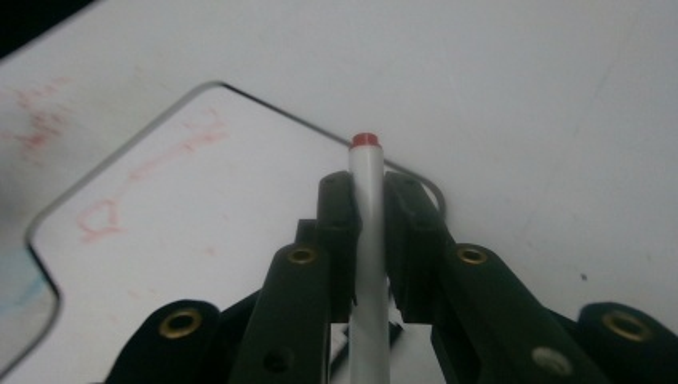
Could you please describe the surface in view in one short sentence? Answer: It is a whitish surface with faint reddish marks and a dark outline on it.
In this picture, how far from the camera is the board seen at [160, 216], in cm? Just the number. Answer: 19.5
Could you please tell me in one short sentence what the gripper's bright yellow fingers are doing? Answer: The gripper's fingers are actually black, and they are holding a slim white object.
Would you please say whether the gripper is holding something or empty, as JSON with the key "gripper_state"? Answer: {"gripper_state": "holding something"}
